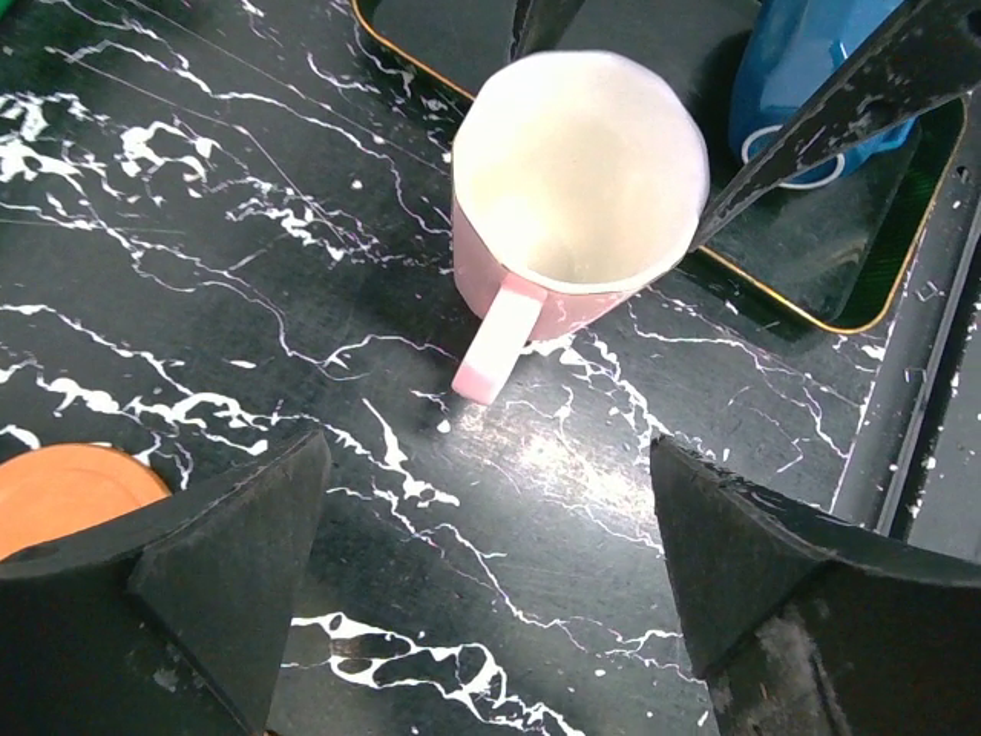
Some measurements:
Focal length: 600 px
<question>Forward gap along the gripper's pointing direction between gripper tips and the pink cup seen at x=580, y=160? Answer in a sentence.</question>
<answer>In the gripper's forward direction, the gap from the tips to the pink cup seen at x=580, y=160 measures 115mm.</answer>
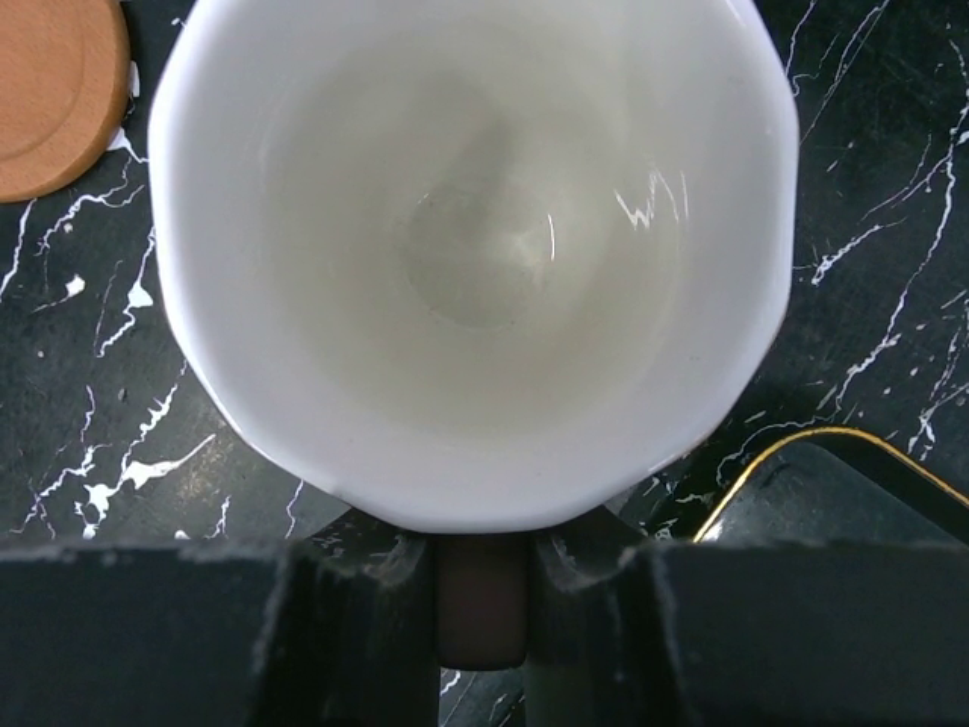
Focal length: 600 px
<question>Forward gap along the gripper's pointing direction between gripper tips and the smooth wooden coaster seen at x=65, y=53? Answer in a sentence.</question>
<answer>In the gripper's forward direction, the gap from the tips to the smooth wooden coaster seen at x=65, y=53 measures 104mm.</answer>
